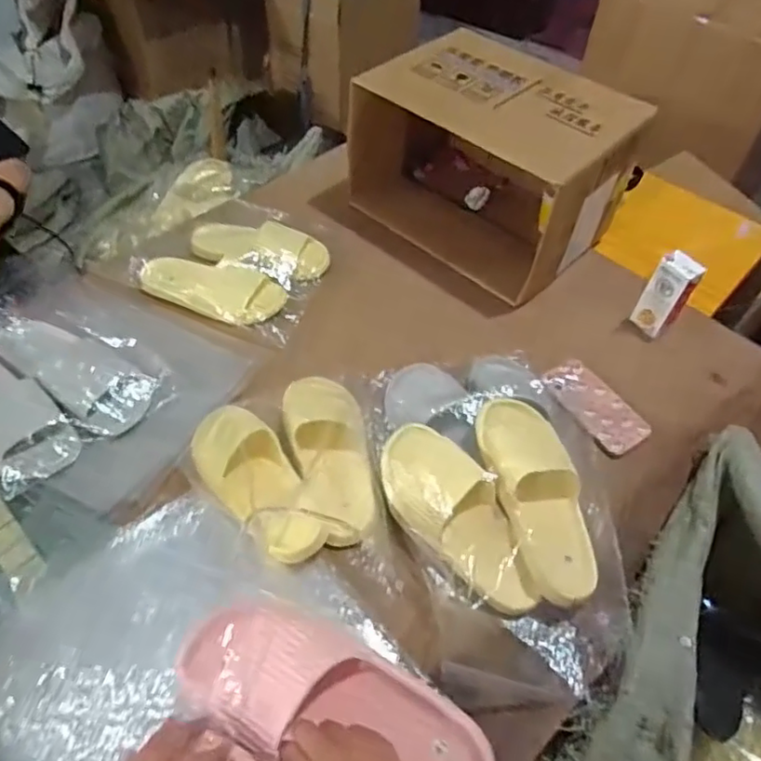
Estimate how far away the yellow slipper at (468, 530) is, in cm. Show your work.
Edges: (380, 454), (539, 598)
Real size across the line of sight ~ 25.1 cm
Apparent size = sqrt((539 - 380)**2 + (598 - 454)**2) = 215 px
Focal length ~ 600 px
Depth = focal length * real size / apparent size = 600 * 25.1 / 215 = 70.0 cm
